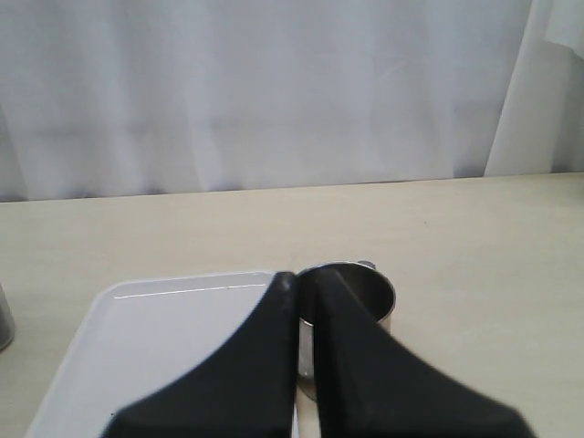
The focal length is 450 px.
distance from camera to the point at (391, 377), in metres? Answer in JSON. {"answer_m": 0.066}
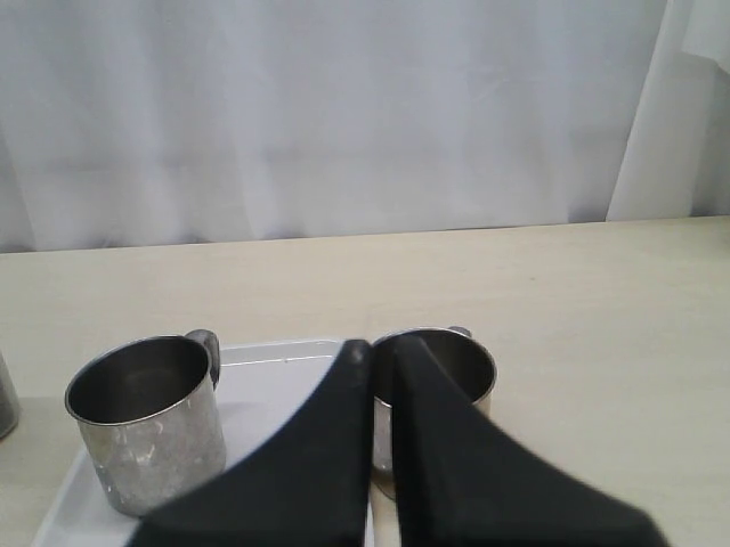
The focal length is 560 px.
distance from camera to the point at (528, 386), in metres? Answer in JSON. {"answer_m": 0.455}
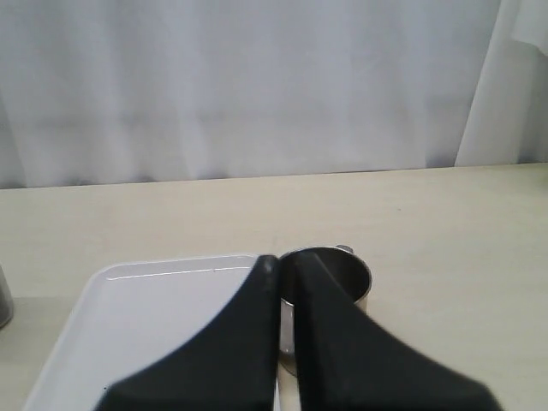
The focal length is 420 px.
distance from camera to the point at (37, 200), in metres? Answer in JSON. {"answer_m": 0.693}
